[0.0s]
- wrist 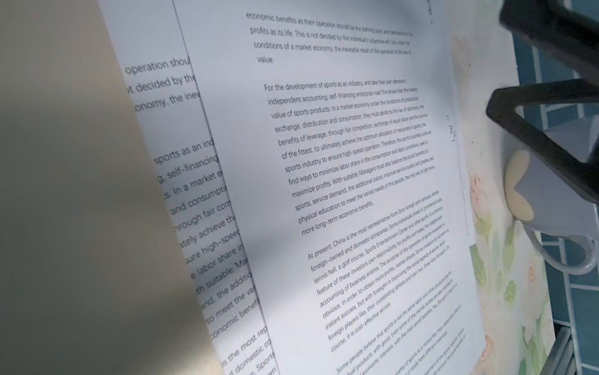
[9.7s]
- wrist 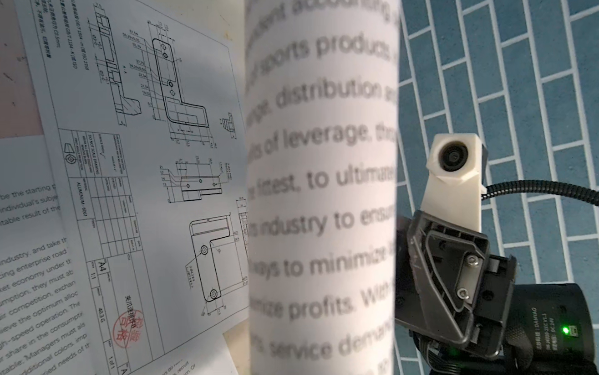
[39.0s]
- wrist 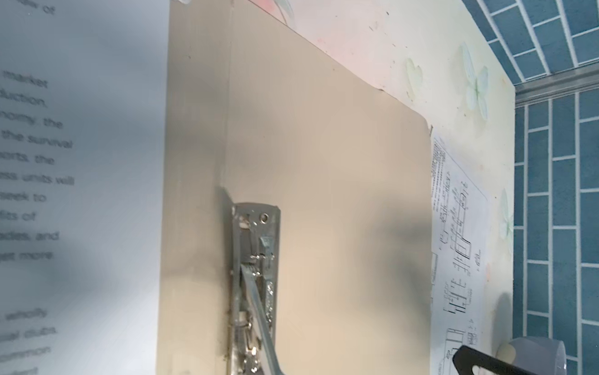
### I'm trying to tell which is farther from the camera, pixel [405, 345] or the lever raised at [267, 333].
pixel [405, 345]

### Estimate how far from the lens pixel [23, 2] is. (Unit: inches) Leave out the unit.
4.7

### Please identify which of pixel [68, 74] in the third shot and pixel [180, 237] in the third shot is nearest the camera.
pixel [68, 74] in the third shot

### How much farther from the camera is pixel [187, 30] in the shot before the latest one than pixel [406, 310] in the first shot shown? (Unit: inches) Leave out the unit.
4.8

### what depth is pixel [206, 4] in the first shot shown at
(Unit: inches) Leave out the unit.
5.6

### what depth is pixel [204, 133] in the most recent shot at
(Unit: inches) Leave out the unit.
6.2

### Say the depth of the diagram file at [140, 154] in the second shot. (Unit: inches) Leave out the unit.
10.1

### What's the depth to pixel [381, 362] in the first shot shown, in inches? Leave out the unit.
7.3

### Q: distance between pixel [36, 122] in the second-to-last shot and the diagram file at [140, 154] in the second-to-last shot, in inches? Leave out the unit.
2.6

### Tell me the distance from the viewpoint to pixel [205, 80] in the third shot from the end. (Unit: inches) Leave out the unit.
5.4

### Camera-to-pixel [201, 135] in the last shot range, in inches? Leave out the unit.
6.2

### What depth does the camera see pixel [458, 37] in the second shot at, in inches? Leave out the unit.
18.8

